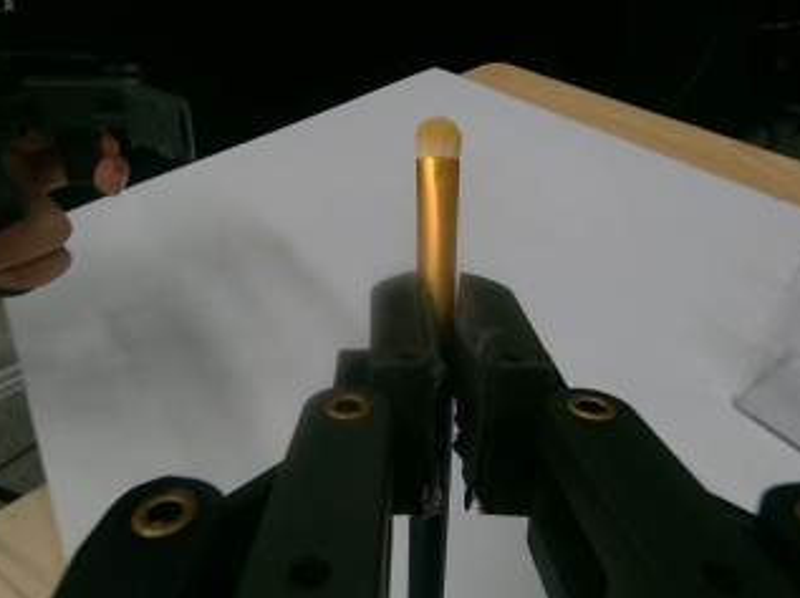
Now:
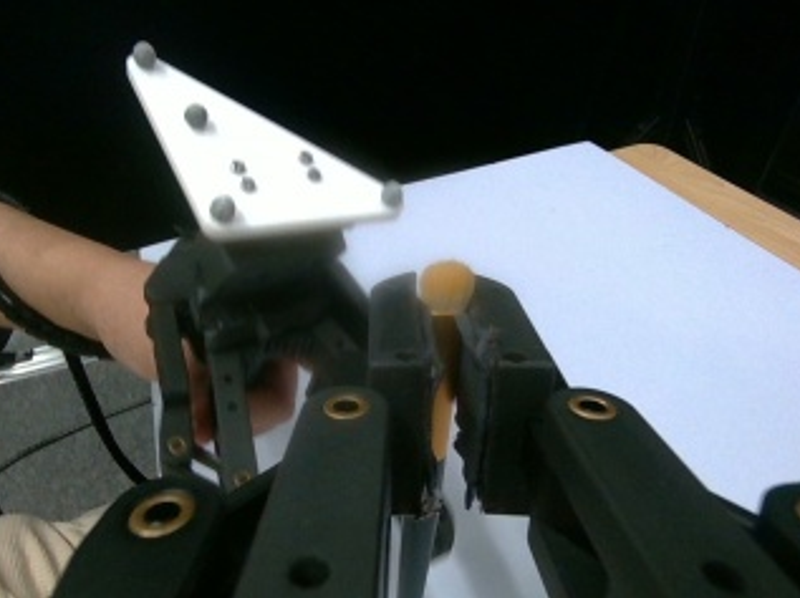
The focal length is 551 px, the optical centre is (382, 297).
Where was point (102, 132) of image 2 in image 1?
out of view
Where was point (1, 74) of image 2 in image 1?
out of view
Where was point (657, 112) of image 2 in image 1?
[512, 49]
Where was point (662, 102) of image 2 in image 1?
[514, 38]
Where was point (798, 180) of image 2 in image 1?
[645, 92]
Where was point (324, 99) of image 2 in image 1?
[181, 81]
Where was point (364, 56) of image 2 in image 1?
[214, 31]
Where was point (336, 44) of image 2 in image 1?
[181, 21]
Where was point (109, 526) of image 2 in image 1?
on the gripper
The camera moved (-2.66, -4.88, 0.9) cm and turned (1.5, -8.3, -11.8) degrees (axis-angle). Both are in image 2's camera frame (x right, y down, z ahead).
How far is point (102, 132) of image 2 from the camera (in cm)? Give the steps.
Match in image 1: out of view, so can't triangulate
Depth ~ 98.5 cm
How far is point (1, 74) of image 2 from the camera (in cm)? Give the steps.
Match in image 1: out of view, so can't triangulate
Depth ~ 87.4 cm
